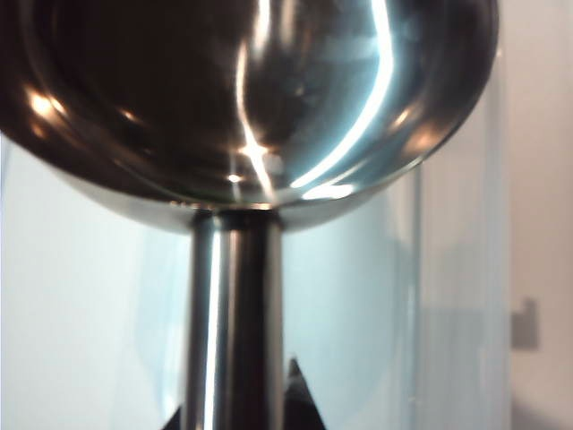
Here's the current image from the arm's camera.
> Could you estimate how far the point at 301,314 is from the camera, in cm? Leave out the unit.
19.8
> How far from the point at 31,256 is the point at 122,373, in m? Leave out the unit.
0.091
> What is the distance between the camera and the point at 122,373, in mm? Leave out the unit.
212
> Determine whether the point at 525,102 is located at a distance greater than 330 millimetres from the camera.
no
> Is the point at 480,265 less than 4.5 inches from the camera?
no
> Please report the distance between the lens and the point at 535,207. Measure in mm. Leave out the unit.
185
